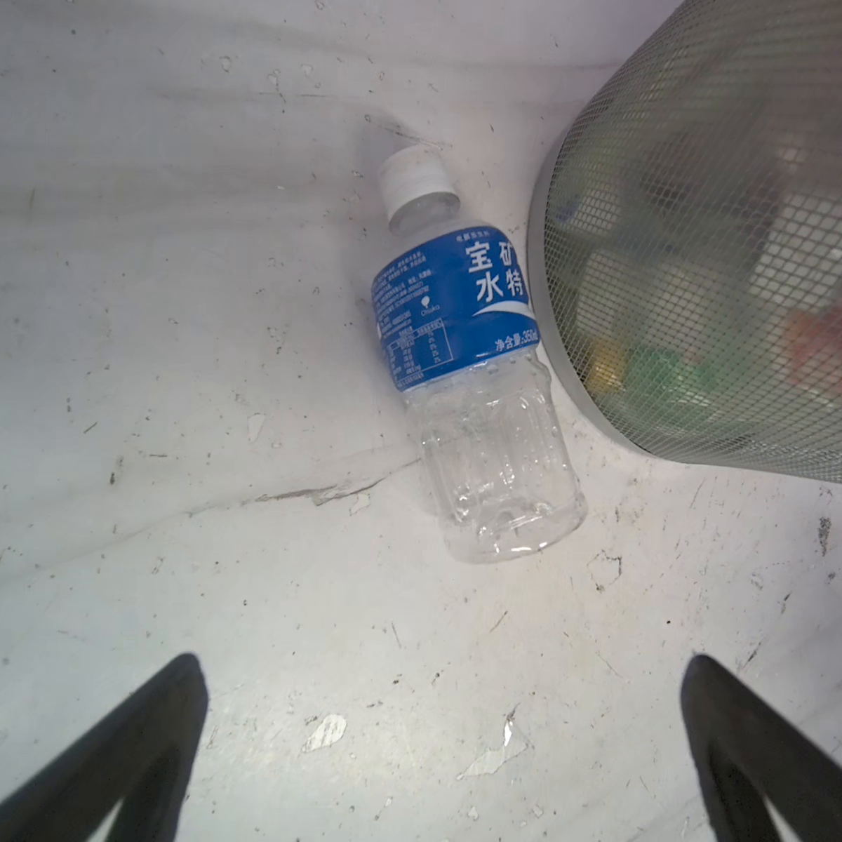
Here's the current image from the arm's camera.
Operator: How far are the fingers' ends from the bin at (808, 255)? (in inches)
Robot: approx. 5.9 inches
